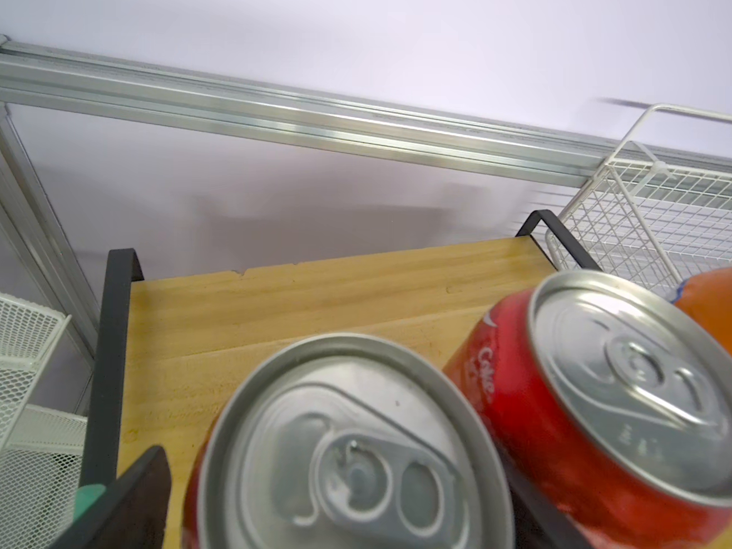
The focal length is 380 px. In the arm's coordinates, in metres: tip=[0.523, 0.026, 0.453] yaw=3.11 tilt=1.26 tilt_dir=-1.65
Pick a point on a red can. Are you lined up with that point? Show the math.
Red can: pixel (618, 404)
Spot straight below the gripper: (321, 472)
Error right in the image ≈ 0.063 m
Error up in the image ≈ 0.005 m
Image right, in the arm's axes = (cos(yaw), sin(yaw)) = (cos(3.11), sin(3.11)) = (-1.000, 0.032)
Image up, in the arm's axes = (-sin(yaw), cos(yaw)) = (-0.032, -1.000)
Move = error right × image right + error up × image up = 0.063 × (-1.000, 0.032) + 0.005 × (-0.032, -1.000) = (-0.063, -0.003) m
Goal = tip + move = (0.523, 0.026) + (-0.063, -0.003) = (0.460, 0.023) m
Distance to move = √((-0.063)² + (-0.003)²) = 0.063 m
Lined up (within 0.02 m)? 0.063 ≥ 0.02, so no
